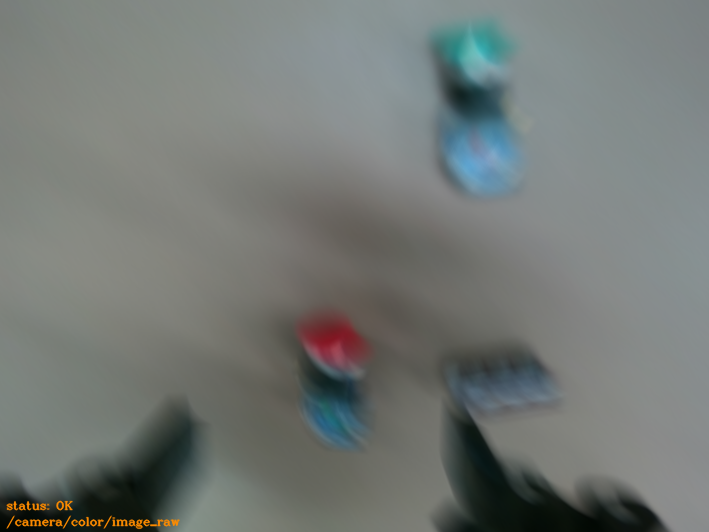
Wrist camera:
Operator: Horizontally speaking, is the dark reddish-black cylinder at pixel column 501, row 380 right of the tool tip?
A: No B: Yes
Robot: B: Yes
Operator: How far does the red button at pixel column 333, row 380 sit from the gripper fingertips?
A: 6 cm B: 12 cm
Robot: B: 12 cm
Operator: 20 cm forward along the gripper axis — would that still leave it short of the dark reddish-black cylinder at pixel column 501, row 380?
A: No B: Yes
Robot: A: No
